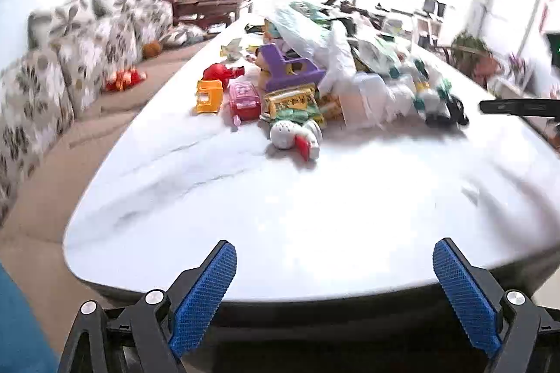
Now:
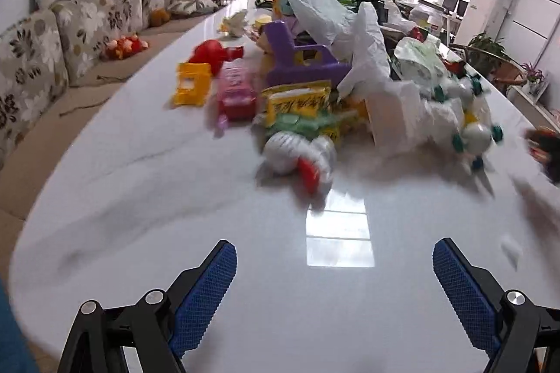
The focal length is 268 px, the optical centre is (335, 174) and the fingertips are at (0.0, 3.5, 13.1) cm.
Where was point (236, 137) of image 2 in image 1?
[248, 129]
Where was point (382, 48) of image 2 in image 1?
[348, 55]
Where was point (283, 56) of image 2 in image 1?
[276, 70]
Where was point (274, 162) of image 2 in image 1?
[278, 140]
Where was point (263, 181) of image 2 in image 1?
[271, 155]
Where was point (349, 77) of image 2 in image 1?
[326, 79]
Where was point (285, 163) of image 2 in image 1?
[286, 140]
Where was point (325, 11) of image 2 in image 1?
[305, 32]
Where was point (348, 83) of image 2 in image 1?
[326, 84]
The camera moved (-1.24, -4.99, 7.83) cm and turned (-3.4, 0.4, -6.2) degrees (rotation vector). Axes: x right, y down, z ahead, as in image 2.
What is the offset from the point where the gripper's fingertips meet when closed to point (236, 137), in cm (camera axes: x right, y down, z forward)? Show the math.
Same point in image 1: (248, 129)
Lens distortion: small
Without the rotation = (248, 129) rotated by (3.4, -0.4, 6.2) degrees = (251, 103)
Disparity in y = 103 - 137 = -34 px
Pixels from centre = 103 - 174 = -71 px
Depth = (focal length * move down - pixels from centre * move ahead) / disparity = (268 * (-4.99) - (-71) * 7.83) / (-34) = (-1337.32 - (-555.93)) / (-34) = -781.39 / (-34) = 23.0 cm
Right of the camera ~ -9.1 cm
Down from the camera ~ -3.4 cm
From the fingertips = (right, down, depth) - fingertips = (-9.1, -3.4, 23.0) - (0.0, 3.5, 13.1) = (-9.1, -6.9, 9.9) cm
Between the fingers? no
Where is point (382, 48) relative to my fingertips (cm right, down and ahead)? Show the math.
Same point in image 1: (348, 55)
Lens distortion: too large to triangulate
Estimated depth ~ 23.6 cm
Right of the camera ~ 4.5 cm
Down from the camera ~ -12.2 cm
From the fingertips = (right, down, depth) - fingertips = (4.5, -12.2, 23.6) - (0.0, 3.5, 13.1) = (4.5, -15.7, 10.5) cm
Between the fingers? no
